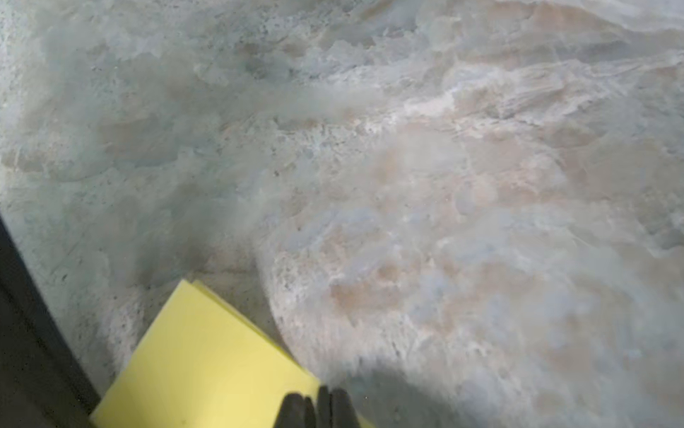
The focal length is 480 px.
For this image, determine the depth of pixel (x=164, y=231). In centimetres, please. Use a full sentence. The estimated depth of pixel (x=164, y=231) from the camera is 13.4 cm.
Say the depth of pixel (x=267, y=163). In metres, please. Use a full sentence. Relative to the camera, pixel (x=267, y=163) sits at a depth of 0.136 m.
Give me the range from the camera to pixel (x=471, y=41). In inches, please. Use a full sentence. The distance from the camera to pixel (x=471, y=41) is 5.4 in.
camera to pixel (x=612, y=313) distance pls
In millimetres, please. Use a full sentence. The distance from the camera to pixel (x=612, y=313) is 102 mm.
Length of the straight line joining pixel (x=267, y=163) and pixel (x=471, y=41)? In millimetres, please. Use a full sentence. distance from pixel (x=267, y=163) to pixel (x=471, y=41) is roughly 68 mm
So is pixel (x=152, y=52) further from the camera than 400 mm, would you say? No.
